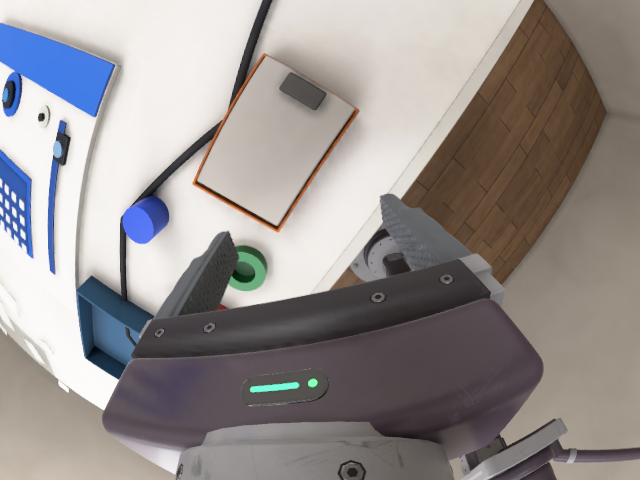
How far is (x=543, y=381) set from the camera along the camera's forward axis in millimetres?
768

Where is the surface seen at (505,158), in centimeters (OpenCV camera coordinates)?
(87.9, -38.6, 96.8)

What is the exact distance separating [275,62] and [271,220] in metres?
0.143

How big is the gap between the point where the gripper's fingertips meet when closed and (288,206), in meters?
0.058

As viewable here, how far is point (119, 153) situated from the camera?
0.751 feet

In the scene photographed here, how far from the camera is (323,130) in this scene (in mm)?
206

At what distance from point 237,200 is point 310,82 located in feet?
0.406

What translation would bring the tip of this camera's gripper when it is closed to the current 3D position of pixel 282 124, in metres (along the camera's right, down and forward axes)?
(-0.022, -0.088, 0.017)

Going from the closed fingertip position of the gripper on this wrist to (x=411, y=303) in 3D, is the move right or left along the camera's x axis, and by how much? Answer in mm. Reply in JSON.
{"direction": "right", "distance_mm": 34}

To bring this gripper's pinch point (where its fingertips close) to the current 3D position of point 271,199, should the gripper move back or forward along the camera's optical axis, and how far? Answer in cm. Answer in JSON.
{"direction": "forward", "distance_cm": 4.6}

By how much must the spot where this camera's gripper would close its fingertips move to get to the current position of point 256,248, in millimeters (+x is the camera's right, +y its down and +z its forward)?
(-63, 19, 106)

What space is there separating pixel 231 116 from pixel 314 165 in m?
0.085

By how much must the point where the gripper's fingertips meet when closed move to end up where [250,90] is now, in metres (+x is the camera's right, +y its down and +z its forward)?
(-0.048, -0.116, 0.002)

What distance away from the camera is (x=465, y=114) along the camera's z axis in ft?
2.905

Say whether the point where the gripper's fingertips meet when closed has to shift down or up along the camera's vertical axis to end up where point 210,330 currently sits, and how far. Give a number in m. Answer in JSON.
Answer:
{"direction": "down", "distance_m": 0.036}

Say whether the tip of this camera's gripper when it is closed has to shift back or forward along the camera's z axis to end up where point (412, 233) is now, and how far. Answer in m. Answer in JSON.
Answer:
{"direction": "back", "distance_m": 0.063}

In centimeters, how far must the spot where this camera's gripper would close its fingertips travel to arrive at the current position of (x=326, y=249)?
11.3

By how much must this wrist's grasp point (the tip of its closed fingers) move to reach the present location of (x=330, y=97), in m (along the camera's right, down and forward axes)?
(0.019, -0.110, 0.009)

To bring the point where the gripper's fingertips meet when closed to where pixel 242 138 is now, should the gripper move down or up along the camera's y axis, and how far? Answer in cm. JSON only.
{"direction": "up", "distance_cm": 7.9}

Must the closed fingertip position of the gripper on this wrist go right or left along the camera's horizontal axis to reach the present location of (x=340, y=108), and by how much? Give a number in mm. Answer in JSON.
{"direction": "right", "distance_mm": 27}
